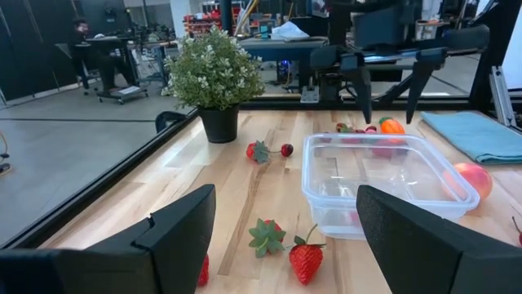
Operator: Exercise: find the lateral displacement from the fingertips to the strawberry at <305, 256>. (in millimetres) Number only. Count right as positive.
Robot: 30
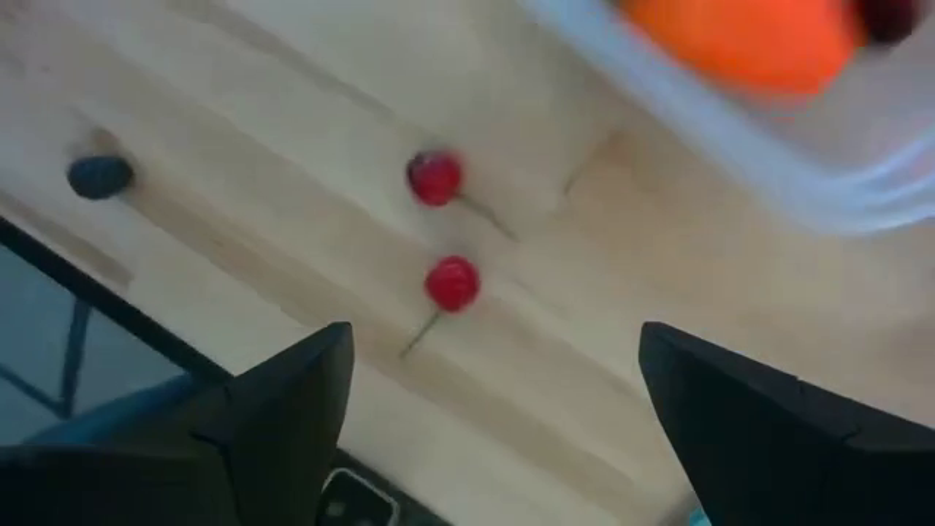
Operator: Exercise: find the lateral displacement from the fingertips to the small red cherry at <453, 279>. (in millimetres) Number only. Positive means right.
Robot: -16
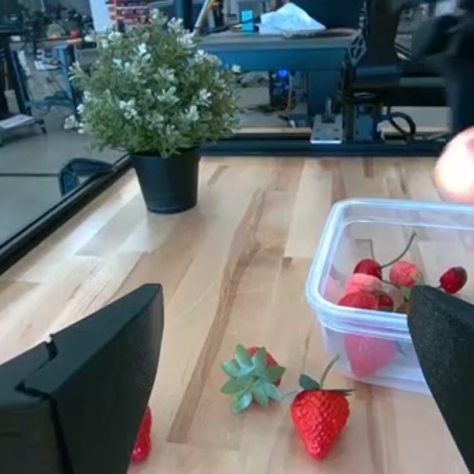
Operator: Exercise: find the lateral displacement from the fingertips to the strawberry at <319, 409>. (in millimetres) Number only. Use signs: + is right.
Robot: 30
